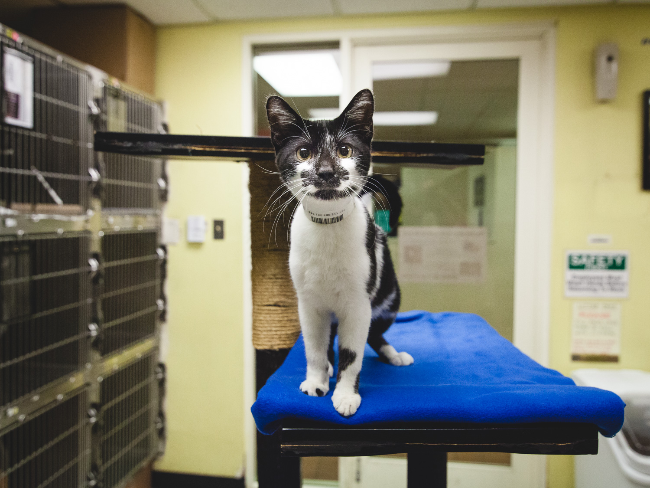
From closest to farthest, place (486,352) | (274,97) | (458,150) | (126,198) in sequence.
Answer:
(274,97), (458,150), (486,352), (126,198)

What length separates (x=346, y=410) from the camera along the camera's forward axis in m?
0.59

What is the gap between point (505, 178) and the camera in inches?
74.3

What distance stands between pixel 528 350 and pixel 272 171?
1.68 meters

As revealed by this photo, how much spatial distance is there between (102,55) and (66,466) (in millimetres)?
1664

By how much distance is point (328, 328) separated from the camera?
2.26ft

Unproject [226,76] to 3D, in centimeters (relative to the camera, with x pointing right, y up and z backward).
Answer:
(-48, 81, -195)

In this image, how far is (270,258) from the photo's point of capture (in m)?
0.84

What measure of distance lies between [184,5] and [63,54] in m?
0.60

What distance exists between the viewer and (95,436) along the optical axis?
59.0 inches

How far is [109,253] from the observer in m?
1.58

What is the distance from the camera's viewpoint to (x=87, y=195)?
144 centimetres

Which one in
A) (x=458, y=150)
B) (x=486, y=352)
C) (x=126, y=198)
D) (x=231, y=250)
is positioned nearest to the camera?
(x=458, y=150)

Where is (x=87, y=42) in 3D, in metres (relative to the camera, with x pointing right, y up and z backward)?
(-1.06, 0.90, -1.80)

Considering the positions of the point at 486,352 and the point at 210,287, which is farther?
the point at 210,287

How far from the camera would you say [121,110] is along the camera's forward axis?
1631mm

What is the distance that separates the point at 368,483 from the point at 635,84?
85.6 inches

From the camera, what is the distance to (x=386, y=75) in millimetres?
1918

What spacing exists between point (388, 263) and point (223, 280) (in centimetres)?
140

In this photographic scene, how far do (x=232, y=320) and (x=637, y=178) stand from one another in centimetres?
196

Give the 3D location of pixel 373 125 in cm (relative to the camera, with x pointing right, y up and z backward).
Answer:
(7, 17, -59)

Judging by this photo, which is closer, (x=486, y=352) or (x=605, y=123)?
(x=486, y=352)

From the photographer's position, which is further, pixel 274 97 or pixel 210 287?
pixel 210 287
